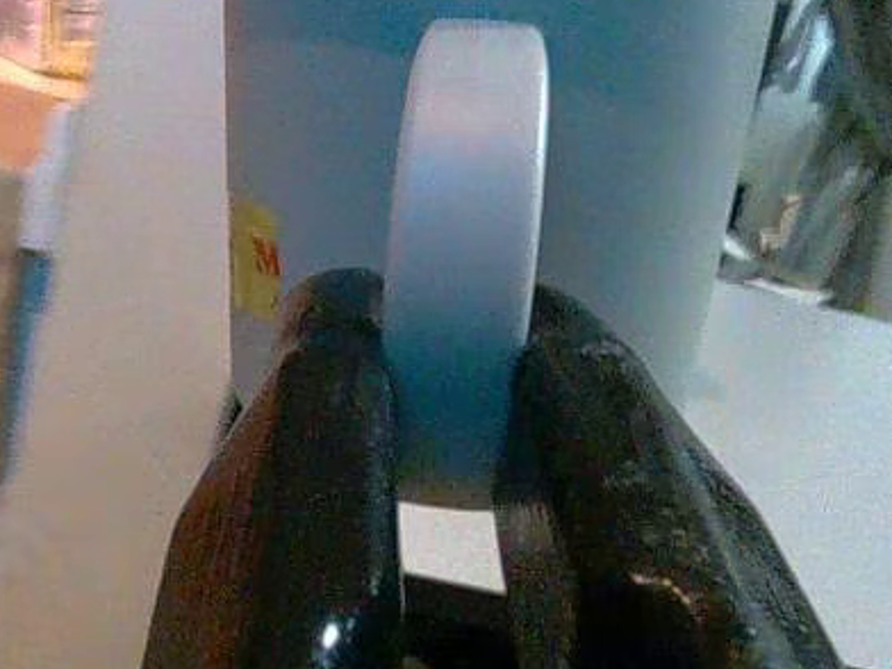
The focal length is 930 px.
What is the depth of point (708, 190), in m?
0.13
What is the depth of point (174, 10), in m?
0.38
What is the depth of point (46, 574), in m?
0.47
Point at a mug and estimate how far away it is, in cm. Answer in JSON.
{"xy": [490, 98], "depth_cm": 8.6}
